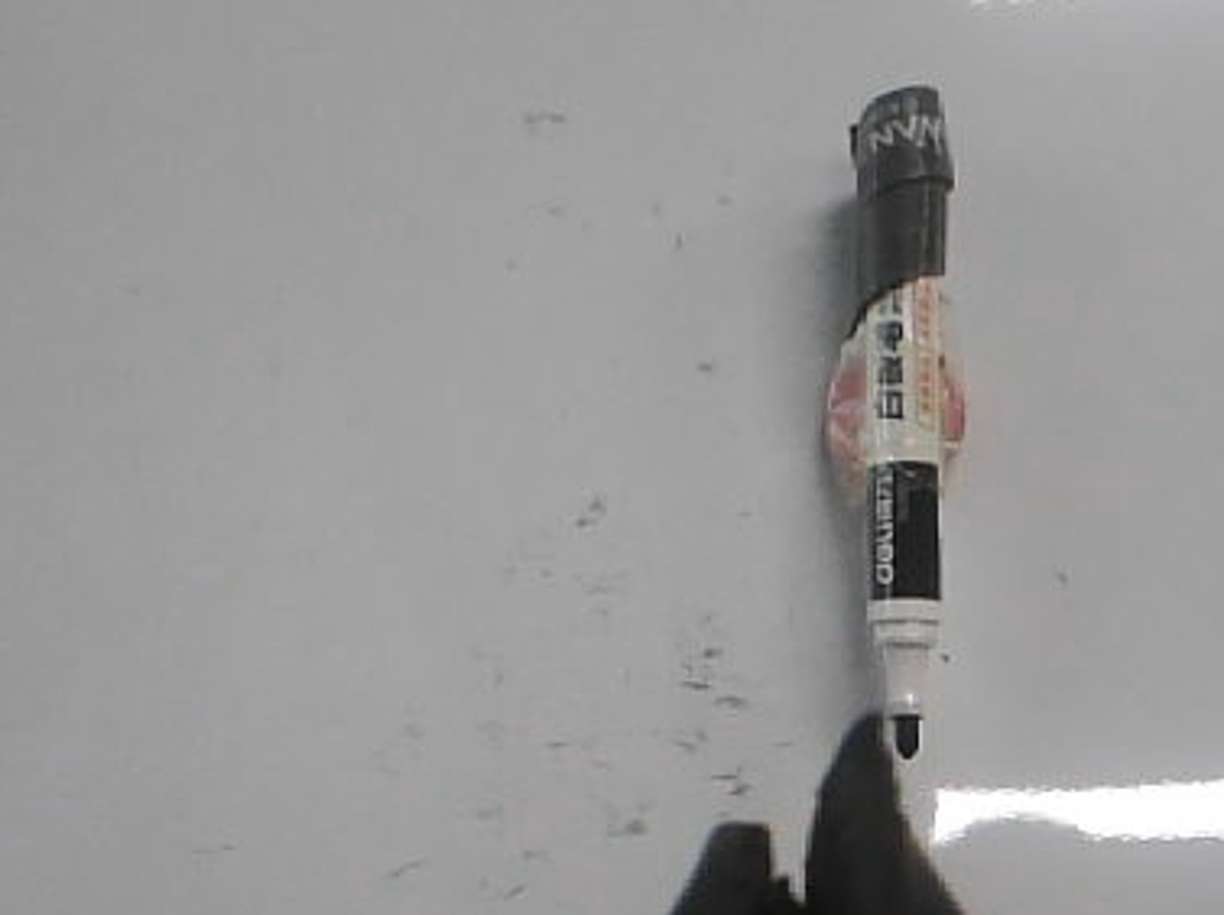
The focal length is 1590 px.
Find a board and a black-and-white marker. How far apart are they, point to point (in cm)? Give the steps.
Board: pixel (196, 352), depth ≈ 34.8 cm
Black-and-white marker: pixel (904, 420), depth ≈ 31.8 cm
Offset across the image ≈ 15.3 cm
Depth offset = 34.8 − 31.8 = 3.0 cm
Distance = √(offset across the image² + depth offset²) = √(15.3² + 3.0²) = 15.6 cm
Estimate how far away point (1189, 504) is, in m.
0.341
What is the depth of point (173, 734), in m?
0.330
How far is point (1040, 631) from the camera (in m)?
0.336
